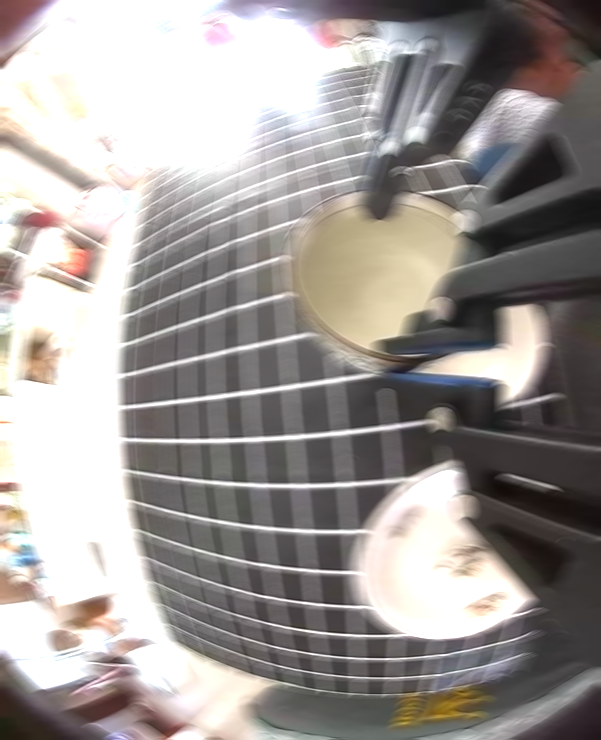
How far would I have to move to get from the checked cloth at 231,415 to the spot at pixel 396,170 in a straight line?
Around 25.8 cm.

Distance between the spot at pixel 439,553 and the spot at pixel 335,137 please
Around 49.7 cm.

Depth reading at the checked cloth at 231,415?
Around 28.2 cm.

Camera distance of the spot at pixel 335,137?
Around 30.4 cm.

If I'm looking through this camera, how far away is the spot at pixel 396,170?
Around 10.2 cm.

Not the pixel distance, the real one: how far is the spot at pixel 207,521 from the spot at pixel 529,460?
Around 32.3 cm.

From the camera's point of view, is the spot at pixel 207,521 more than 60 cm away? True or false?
False.

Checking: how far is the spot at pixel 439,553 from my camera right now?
Around 17.8 cm.

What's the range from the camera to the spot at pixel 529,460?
Around 4.3 cm.

